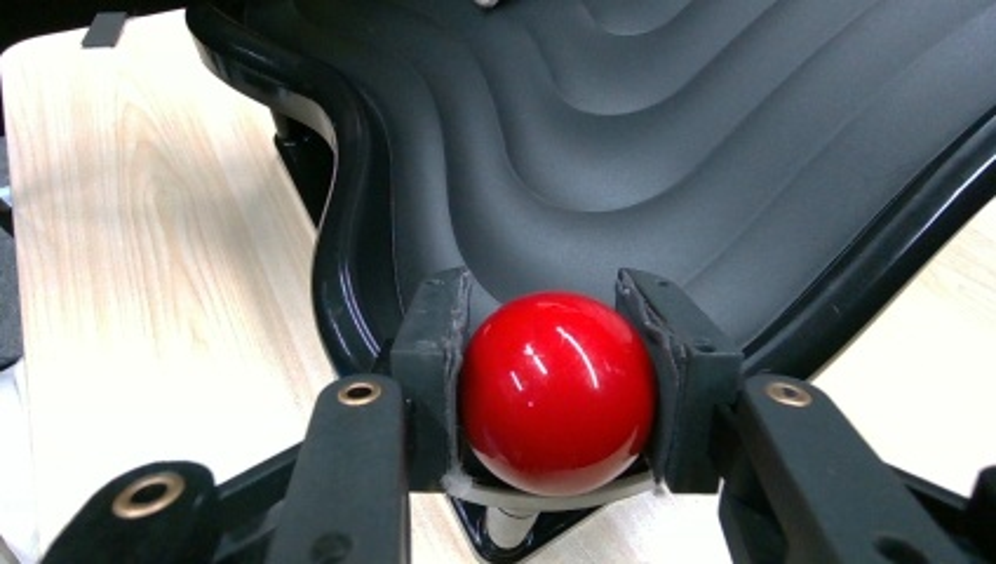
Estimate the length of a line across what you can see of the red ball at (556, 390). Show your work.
True size ≈ 3.3 cm
Edge pixels: (556, 292), (556, 494)
Size in pixels = 494 - 292 = 202 px
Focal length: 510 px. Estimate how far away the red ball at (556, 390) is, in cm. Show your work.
Distance = focal length × true size / size in pixels = 510 × 3.3 / 202 = 8.3 cm
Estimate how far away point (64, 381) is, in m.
0.220
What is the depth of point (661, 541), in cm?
19.5
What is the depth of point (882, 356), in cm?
24.8
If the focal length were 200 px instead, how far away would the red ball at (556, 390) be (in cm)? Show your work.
Distance = focal length × true size / size in pixels = 200 × 3.3 / 202 = 3.3 cm
